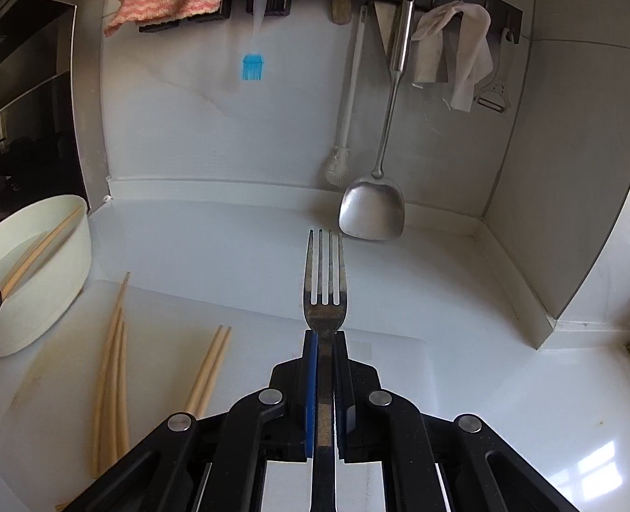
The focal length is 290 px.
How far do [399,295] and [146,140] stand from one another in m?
0.510

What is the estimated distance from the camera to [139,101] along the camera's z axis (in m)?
0.402

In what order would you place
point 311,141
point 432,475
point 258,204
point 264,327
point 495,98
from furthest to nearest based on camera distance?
point 258,204, point 311,141, point 495,98, point 264,327, point 432,475

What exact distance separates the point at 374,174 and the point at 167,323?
0.332 meters

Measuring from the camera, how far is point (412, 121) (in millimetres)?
403

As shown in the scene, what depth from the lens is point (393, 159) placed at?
0.442 metres

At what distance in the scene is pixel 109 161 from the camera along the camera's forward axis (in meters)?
0.467

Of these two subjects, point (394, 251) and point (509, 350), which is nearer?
point (509, 350)

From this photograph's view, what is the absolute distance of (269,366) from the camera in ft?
0.755

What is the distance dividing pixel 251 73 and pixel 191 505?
422mm

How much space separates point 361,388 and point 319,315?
0.217 ft

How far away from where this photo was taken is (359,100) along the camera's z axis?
392mm

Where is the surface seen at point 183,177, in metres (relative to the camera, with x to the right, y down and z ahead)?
(-0.245, -0.150, 0.486)

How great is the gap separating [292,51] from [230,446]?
46.8cm

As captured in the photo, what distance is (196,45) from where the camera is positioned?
0.350 m

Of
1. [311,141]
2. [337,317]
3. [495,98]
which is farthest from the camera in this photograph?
[311,141]

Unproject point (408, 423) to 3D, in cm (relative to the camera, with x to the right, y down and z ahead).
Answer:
(2.3, 4.2, 6.1)

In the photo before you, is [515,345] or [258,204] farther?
[258,204]

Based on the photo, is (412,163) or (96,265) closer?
(96,265)

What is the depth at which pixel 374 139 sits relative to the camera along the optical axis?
1.396 ft

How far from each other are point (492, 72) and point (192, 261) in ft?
1.635

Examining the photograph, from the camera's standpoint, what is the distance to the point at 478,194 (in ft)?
1.505

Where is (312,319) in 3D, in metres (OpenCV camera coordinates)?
(-0.001, 0.032, 0.142)
